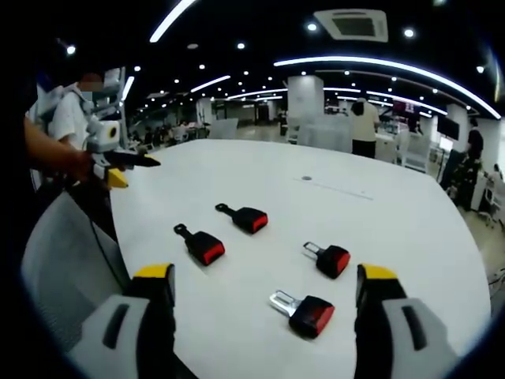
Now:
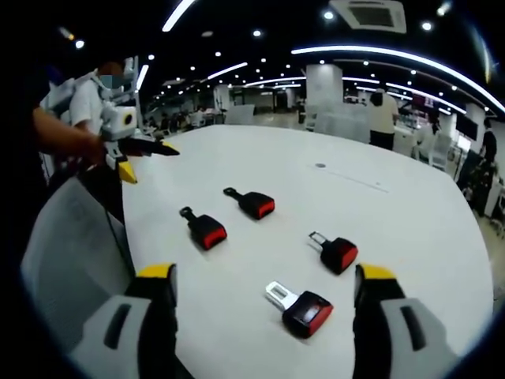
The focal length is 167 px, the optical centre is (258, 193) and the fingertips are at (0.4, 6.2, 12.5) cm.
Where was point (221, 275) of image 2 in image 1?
[223, 288]
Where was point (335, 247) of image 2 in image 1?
[329, 254]
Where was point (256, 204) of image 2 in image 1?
[249, 218]
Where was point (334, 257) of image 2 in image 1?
[329, 264]
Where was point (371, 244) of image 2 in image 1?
[361, 249]
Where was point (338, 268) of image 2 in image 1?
[333, 273]
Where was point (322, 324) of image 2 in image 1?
[325, 325]
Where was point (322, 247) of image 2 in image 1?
[317, 255]
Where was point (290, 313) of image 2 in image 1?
[297, 317]
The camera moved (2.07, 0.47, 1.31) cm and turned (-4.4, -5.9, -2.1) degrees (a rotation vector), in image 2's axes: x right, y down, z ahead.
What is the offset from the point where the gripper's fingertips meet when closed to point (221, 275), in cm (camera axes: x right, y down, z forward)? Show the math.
Match in image 1: (223, 288)
Lens distortion: too large to triangulate
Depth ≈ 22.4 cm
Right of the camera ≈ -5.6 cm
Down from the camera ≈ 12.4 cm
From the fingertips = (right, down, depth) - fingertips = (-5.6, 12.4, 22.4) - (0.4, 6.2, 12.5) = (-6.0, 6.2, 9.9) cm
Is that point where the fingertips would close? no
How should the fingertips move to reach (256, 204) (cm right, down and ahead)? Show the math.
Match in image 1: (249, 218)
Lens distortion: small
Without the rotation = (249, 218) rotated by (4.4, 5.9, 2.1) degrees = (266, 205)
Parallax in x = 266 - 256 = 10 px
Pixels from centre = 266 - 258 = 8 px
Depth = (focal length * move right - pixels from centre * move ahead) / parallax = (167 * 2.07 - 8 * 1.31) / 10 = (345.69 - 10.48) / 10 = 335.21 / 10 = 33.5 cm
Right of the camera ≈ -0.6 cm
Down from the camera ≈ 2.2 cm
From the fingertips = (right, down, depth) - fingertips = (-0.6, 2.2, 33.5) - (0.4, 6.2, 12.5) = (-1.0, -4.0, 21.0) cm
Is that point where the fingertips would close? no
